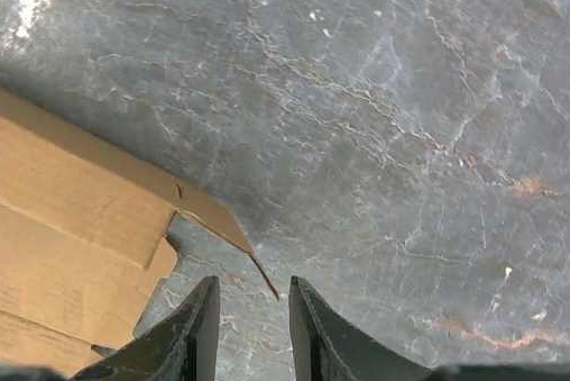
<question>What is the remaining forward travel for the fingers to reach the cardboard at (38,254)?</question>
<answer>2.3 inches</answer>
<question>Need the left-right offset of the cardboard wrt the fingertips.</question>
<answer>left by 4.5 inches</answer>
